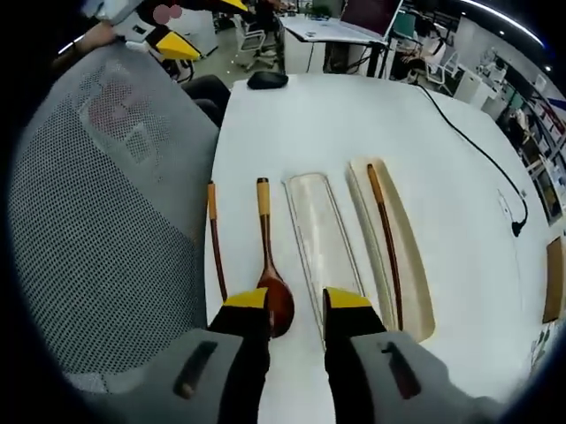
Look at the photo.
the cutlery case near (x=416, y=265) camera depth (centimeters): 17.0
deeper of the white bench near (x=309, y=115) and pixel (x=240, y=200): white bench near (x=309, y=115)
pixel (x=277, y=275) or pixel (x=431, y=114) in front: pixel (x=277, y=275)
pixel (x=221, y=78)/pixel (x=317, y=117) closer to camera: pixel (x=317, y=117)
